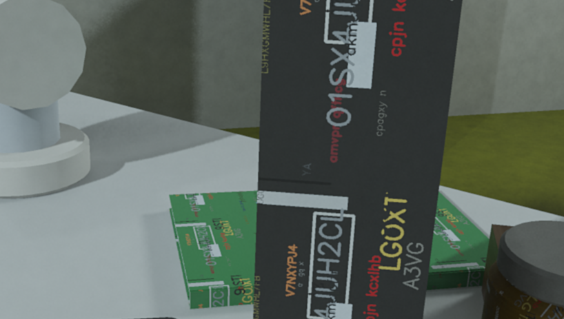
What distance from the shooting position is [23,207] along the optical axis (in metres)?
0.663

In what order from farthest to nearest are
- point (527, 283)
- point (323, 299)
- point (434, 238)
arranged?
point (434, 238) → point (527, 283) → point (323, 299)

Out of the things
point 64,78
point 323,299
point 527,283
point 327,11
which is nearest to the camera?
point 327,11

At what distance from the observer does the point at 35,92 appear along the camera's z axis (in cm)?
66.4

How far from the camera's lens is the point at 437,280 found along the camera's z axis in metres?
0.557

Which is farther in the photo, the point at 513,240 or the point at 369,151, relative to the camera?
the point at 513,240

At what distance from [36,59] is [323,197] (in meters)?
0.498

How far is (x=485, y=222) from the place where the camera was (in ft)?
2.213

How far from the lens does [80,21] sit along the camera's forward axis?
111.66 inches

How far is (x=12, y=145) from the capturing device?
2.254ft

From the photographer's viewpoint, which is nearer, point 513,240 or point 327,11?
point 327,11

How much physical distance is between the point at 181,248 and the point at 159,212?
0.100 m

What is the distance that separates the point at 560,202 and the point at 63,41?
222.9 cm

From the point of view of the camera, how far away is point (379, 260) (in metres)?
0.227

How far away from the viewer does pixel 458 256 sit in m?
0.580

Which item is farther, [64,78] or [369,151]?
[64,78]

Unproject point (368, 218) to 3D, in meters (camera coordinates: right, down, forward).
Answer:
(0.025, 0.017, 0.222)

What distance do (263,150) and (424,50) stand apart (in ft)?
0.174

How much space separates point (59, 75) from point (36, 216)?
0.126 m

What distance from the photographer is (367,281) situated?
0.753 ft

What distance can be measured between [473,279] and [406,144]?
1.240 feet

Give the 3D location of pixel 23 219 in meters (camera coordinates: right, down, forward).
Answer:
(-0.218, 0.051, 0.641)

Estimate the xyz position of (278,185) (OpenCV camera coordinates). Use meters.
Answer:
(-0.001, 0.008, 0.221)
